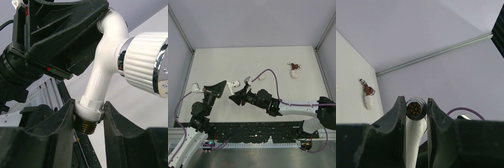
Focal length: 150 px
Q: Depth to the silvery blue-dotted knob at 159,64, please. In meters, please.
A: 0.07 metres
Q: Point 152,8 or point 144,102: which one is nearer the camera?
A: point 144,102
Q: What's the distance between the silvery blue-dotted knob at 159,64 and point 152,8, in meters?
A: 0.69 metres
Q: Checking: how far is point 94,112 from point 103,59, in meters?
A: 0.04 metres
Q: Let me know the depth of point 94,112. In meters, please.
A: 0.12 metres
Q: What's the distance from my viewpoint to point 24,58, in meters?
A: 0.15 metres
Q: Could you check which is nearer to the camera, point 102,149 or point 68,68?
A: point 102,149
